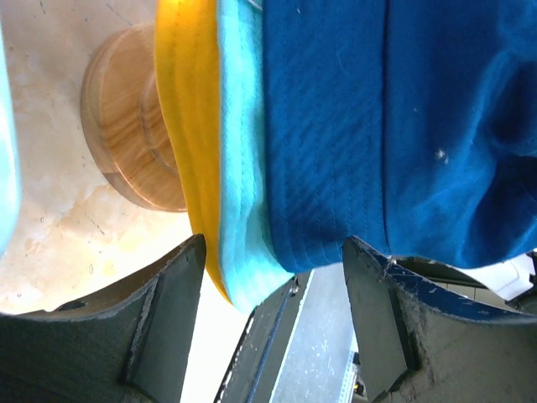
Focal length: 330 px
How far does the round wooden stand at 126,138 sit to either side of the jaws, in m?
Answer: 0.104 m to the left, more or less.
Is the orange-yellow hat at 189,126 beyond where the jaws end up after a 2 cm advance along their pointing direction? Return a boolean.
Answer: True
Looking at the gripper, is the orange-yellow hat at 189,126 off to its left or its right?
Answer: Going by the photo, left.
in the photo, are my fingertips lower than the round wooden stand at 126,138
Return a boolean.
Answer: True.
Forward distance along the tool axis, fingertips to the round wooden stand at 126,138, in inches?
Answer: Roughly 3.9 in.
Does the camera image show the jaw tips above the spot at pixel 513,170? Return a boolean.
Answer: False.
